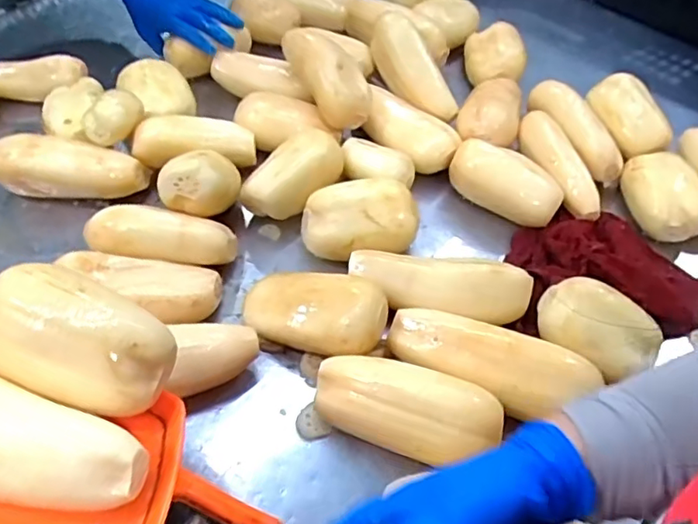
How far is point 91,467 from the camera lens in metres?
0.343

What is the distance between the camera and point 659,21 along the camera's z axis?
3.206ft

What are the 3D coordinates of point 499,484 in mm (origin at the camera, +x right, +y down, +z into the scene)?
(86, 128, 331)

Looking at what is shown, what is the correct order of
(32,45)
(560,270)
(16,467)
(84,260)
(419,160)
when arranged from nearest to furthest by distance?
(16,467) < (84,260) < (560,270) < (419,160) < (32,45)

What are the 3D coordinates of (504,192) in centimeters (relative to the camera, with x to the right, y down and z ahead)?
(17.8, -8.0, 66.0)

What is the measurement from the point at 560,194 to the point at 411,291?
232mm

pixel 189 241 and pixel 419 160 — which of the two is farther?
pixel 419 160

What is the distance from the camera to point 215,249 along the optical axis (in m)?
0.593

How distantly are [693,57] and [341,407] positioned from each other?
844 mm

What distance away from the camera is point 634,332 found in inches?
21.23

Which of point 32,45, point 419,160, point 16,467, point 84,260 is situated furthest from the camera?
point 32,45

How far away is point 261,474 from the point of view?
1.647 ft

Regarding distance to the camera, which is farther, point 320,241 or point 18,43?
point 18,43

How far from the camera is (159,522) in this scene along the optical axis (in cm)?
37.7

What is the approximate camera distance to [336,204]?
605mm

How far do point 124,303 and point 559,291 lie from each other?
0.395 metres

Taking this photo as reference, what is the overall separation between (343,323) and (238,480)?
0.163 m

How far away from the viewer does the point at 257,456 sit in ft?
1.682

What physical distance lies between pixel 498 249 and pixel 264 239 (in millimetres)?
272

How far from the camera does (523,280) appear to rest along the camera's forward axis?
1.843 feet

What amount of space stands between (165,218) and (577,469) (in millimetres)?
443

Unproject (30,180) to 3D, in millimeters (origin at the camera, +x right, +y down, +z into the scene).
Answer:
(-352, -90, 635)

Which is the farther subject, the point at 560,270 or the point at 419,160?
the point at 419,160
